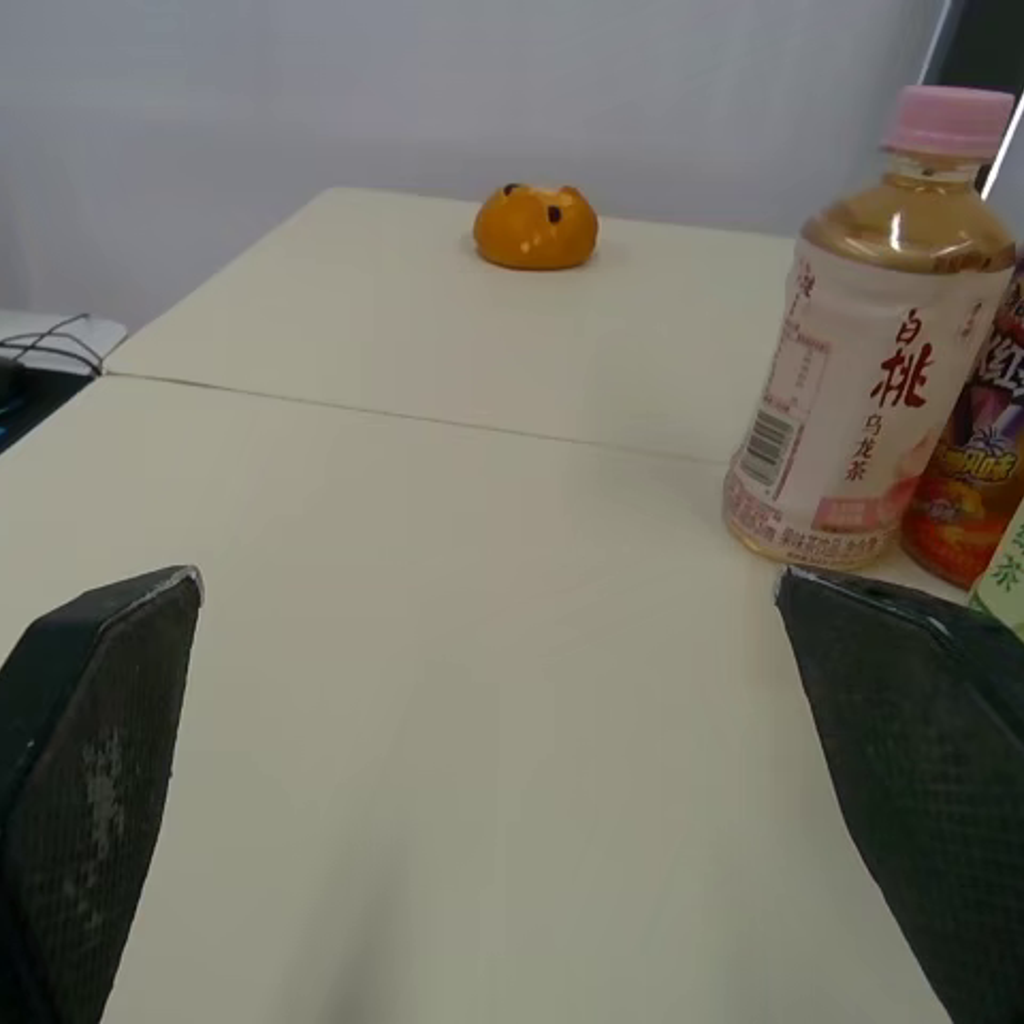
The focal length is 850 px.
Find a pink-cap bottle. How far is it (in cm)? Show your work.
Position in the image: (867, 355)
Edges: (785, 561), (970, 90)
Size in pixels = √((970 - 785)² + (561 - 90)²) = 506 px
Actual size ≈ 15.2 cm
Depth = focal length · actual size / size in pixels = 850 · 15.2 / 506 = 25.5 cm
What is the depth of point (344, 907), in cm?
18.5
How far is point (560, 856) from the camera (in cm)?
19.9
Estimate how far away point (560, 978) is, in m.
0.175
